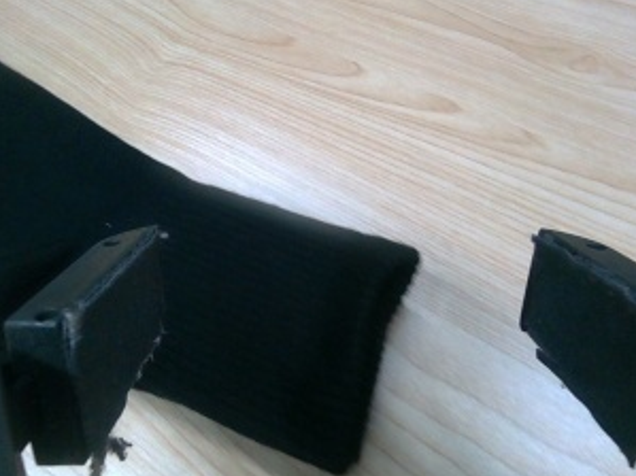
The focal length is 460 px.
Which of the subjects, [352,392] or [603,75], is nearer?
[352,392]

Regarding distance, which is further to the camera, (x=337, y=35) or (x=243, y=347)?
(x=337, y=35)

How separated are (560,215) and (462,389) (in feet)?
0.263

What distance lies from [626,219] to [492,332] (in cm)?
7.3

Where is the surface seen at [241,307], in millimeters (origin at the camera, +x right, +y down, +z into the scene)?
(-25, 23, 152)

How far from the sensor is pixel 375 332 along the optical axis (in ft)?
0.482

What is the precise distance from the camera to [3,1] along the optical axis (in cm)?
26.4

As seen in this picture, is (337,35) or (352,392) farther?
(337,35)

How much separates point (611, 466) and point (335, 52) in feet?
0.659

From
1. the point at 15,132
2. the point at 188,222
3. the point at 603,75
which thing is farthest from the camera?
the point at 603,75

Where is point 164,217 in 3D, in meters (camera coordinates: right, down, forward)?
(-0.057, -0.008, 0.170)

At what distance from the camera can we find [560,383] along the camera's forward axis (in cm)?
14.8

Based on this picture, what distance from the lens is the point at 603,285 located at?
76mm

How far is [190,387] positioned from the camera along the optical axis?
0.142m

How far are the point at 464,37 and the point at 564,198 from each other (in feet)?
0.336

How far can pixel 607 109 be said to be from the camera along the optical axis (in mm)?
208

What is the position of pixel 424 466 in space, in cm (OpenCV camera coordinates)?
(3.1, 6.7, 13.7)

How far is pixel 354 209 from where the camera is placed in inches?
7.20

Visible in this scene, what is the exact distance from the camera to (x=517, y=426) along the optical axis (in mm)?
142

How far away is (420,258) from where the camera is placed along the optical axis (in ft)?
0.558

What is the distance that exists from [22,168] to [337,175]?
13.0 centimetres

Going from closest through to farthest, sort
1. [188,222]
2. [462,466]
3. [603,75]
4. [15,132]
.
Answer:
[462,466], [188,222], [15,132], [603,75]

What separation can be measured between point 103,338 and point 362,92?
17.7 centimetres
